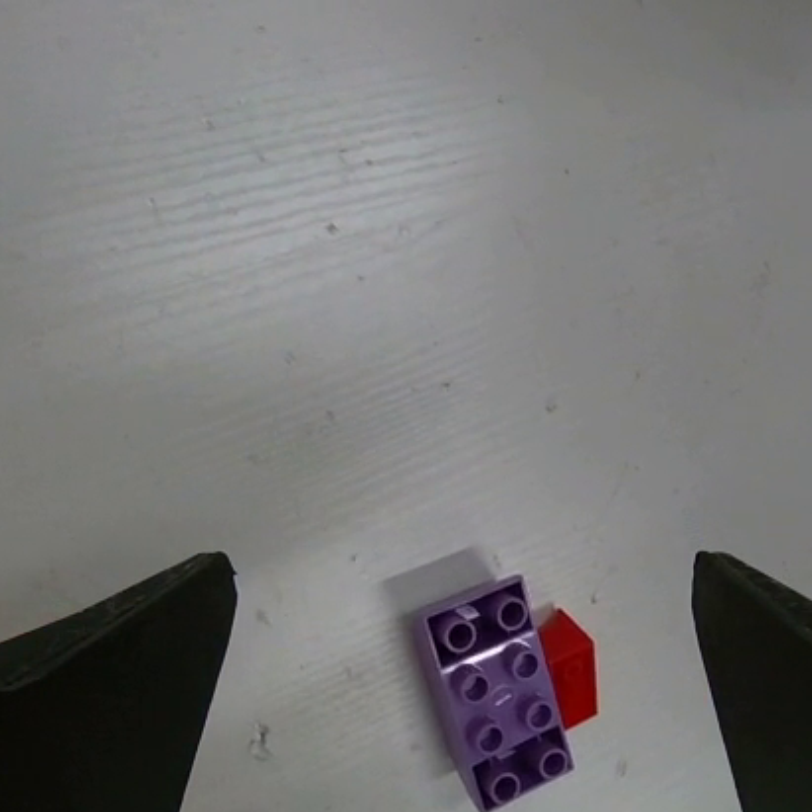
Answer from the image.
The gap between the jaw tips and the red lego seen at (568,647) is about 9.1cm.
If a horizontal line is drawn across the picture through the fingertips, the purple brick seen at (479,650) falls below it.
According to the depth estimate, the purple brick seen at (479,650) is 21.5cm from the camera.
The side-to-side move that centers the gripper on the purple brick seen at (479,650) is 0.4cm right.
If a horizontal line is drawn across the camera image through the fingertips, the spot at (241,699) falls below it.
